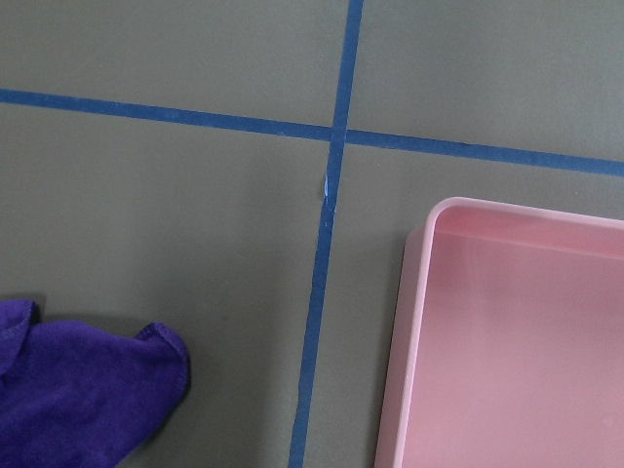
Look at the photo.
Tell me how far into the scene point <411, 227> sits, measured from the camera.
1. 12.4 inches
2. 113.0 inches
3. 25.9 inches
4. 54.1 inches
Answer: 1
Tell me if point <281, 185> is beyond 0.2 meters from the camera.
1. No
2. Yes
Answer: 2
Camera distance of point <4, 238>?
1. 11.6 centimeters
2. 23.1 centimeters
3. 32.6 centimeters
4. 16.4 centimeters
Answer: 3
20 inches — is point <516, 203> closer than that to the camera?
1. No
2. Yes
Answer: 2
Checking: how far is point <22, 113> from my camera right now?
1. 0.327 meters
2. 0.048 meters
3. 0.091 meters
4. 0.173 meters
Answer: 1
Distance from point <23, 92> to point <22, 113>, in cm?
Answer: 1.6 centimeters.
